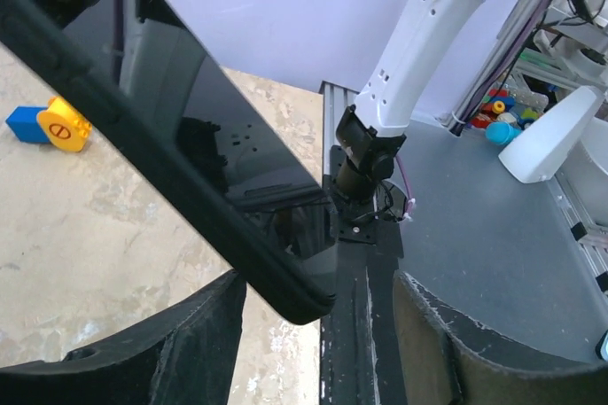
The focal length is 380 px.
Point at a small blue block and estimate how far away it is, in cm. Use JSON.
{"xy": [21, 121], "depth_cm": 45.9}
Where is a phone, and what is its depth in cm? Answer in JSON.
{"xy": [91, 43], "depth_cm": 9.1}
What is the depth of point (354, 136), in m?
0.504
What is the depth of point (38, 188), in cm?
45.0
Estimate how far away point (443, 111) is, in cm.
83.6
